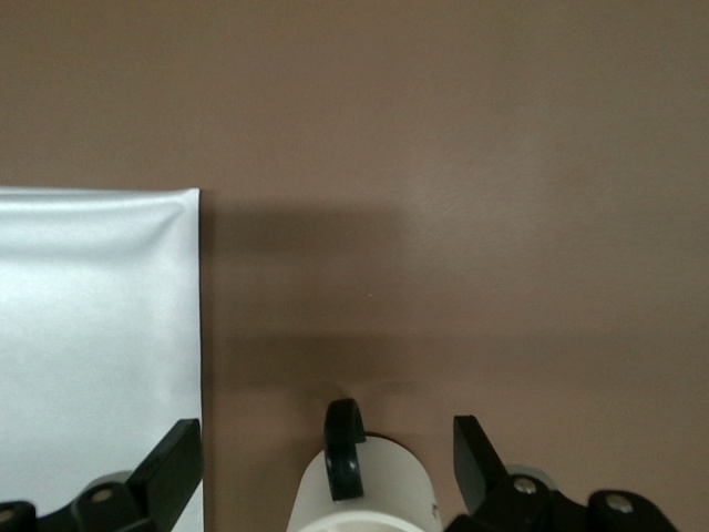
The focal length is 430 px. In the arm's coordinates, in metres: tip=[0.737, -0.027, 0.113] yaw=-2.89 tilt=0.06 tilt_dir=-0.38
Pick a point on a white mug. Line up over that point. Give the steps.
White mug: at (394, 499)
Spot straight below the gripper: (349, 341)
Error right in the image ≈ 0.028 m
Error up in the image ≈ -0.065 m
Image right, in the arm's axes = (cos(yaw), sin(yaw)) = (cos(-2.89), sin(-2.89)) = (-0.969, -0.249)
Image up, in the arm's axes = (-sin(yaw), cos(yaw)) = (0.249, -0.969)
Move = error right × image right + error up × image up = 0.028 × (-0.969, -0.249) + (-0.065) × (0.249, -0.969) = (-0.043, 0.056) m
Goal = tip + move = (0.737, -0.027) + (-0.043, 0.056) = (0.694, 0.029) m
Distance to move = √((-0.043)² + 0.056²) = 0.071 m
Lined up before moving (within 0.02 m)? 0.071 ≥ 0.02, so no
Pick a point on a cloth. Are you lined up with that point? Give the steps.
Cloth: at (100, 266)
Spot straight below the gripper: (349, 341)
Error right in the image ≈ -0.168 m
Error up in the image ≈ 0.052 m
Image right, in the arm's axes = (cos(yaw), sin(yaw)) = (cos(-2.89), sin(-2.89)) = (-0.969, -0.249)
Image up, in the arm's axes = (-sin(yaw), cos(yaw)) = (0.249, -0.969)
Move = error right × image right + error up × image up = -0.168 × (-0.969, -0.249) + 0.052 × (0.249, -0.969) = (0.176, -0.009) m
Goal = tip + move = (0.737, -0.027) + (0.176, -0.009) = (0.913, -0.036) m
Distance to move = √(0.176² + (-0.009)²) = 0.176 m
Lined up (within 0.02 m)? 0.176 ≥ 0.02, so no
